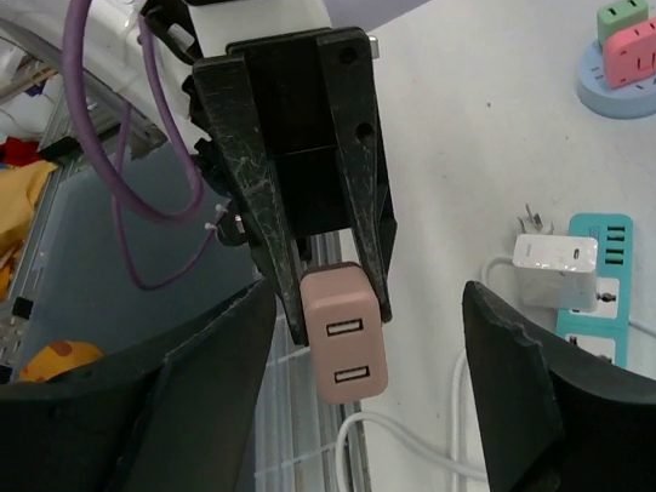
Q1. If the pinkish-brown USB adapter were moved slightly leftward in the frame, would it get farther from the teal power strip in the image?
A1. yes

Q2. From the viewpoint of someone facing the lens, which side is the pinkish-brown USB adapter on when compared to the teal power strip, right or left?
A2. right

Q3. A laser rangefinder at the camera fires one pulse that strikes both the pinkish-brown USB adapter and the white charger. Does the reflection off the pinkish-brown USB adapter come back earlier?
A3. yes

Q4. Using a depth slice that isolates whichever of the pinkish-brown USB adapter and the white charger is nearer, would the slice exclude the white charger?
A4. yes

